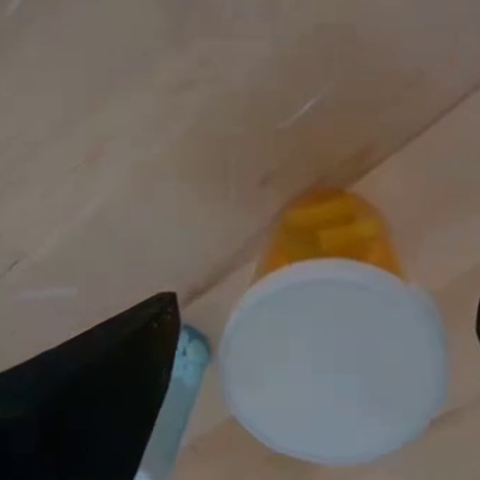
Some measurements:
Q: Relative to my fingertips, how far to the side is the small orange bottle at (330,337)?
A: Left 2mm
